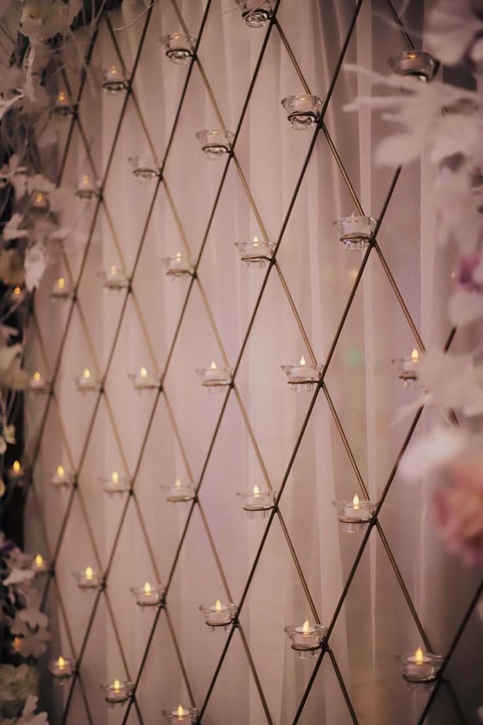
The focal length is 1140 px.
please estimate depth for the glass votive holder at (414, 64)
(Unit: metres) 1.35 m
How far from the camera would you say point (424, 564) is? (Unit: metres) 1.43 m
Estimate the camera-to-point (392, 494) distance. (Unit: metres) 1.48 m
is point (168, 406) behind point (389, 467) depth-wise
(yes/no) yes
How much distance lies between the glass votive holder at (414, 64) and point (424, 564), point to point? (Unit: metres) 0.61 m
